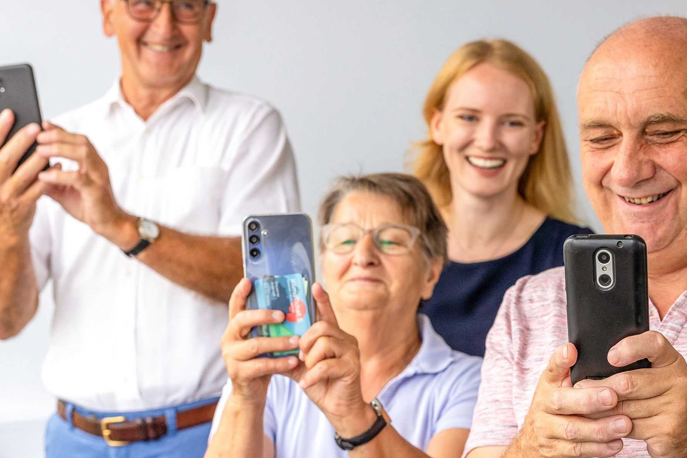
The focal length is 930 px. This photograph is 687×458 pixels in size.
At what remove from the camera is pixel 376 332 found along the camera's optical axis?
1.63 meters

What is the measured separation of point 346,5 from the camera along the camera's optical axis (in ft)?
9.20

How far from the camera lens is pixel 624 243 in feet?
3.13

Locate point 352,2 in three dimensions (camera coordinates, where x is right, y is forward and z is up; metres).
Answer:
(0.03, 2.81, 0.68)

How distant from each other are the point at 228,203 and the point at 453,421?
841 mm

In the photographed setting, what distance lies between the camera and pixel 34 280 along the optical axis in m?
2.12

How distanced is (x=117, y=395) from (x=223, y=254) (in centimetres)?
37

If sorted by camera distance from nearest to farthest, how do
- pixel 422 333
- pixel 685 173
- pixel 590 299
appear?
pixel 590 299
pixel 685 173
pixel 422 333

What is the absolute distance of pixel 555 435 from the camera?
98 centimetres

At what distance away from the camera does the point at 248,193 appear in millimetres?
2122

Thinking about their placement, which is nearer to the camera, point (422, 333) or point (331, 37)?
point (422, 333)

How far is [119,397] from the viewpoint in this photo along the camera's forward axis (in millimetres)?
1999

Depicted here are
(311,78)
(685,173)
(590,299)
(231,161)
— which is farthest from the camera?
(311,78)

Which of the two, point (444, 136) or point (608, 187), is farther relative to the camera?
point (444, 136)

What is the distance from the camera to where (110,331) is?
2.07 m

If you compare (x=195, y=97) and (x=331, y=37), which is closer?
(x=195, y=97)

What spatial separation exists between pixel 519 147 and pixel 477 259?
287mm

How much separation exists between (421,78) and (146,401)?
4.43 ft

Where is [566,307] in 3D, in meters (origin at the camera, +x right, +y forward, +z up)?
(0.29, 1.19, -0.10)

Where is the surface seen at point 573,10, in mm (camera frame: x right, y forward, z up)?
(734, 2930, 699)

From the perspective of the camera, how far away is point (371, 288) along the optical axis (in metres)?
1.60

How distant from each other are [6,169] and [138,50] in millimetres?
440

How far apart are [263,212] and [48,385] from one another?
61cm
